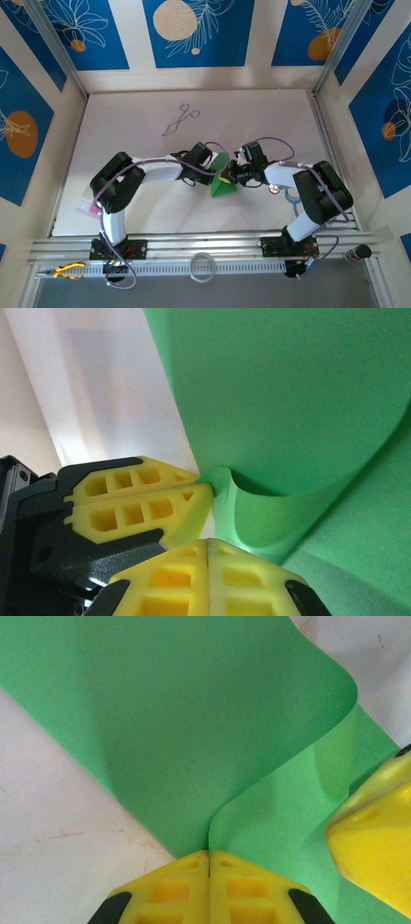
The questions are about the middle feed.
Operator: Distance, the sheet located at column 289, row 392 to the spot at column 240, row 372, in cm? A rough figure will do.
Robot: 2 cm
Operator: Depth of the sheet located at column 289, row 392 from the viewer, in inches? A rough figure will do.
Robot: 3 in
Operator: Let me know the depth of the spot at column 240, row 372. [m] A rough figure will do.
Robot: 0.09 m
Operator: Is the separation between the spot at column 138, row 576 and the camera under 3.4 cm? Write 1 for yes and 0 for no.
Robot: 0
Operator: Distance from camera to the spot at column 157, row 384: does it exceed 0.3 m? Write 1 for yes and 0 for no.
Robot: 0
